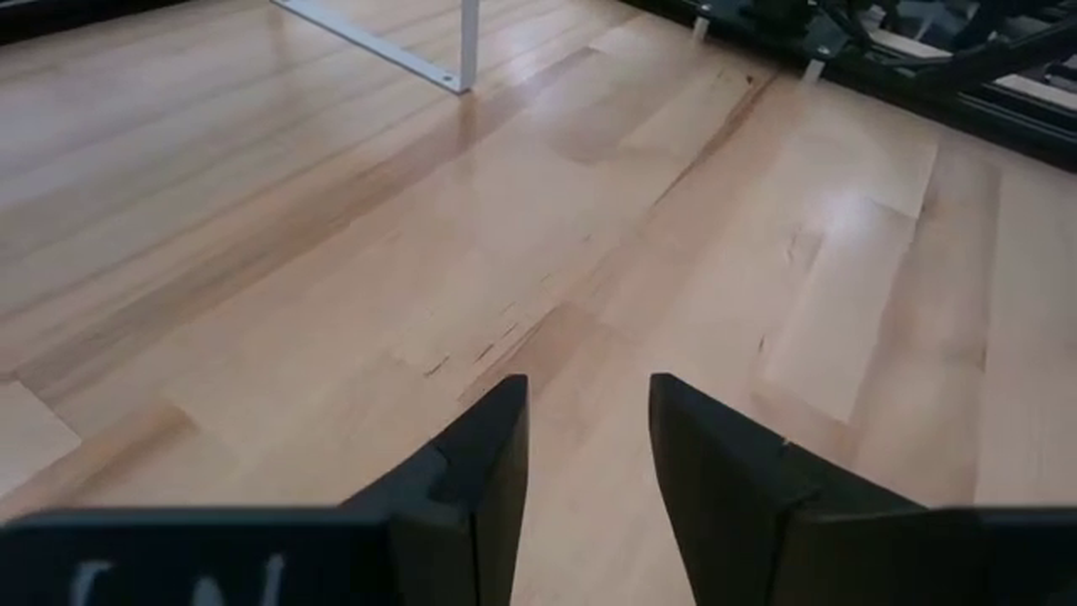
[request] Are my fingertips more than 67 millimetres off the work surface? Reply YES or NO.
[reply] YES.
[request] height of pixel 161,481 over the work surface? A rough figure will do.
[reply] 0 millimetres.
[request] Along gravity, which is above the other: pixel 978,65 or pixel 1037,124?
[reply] Pixel 978,65.
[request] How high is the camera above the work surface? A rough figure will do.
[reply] 190 millimetres.
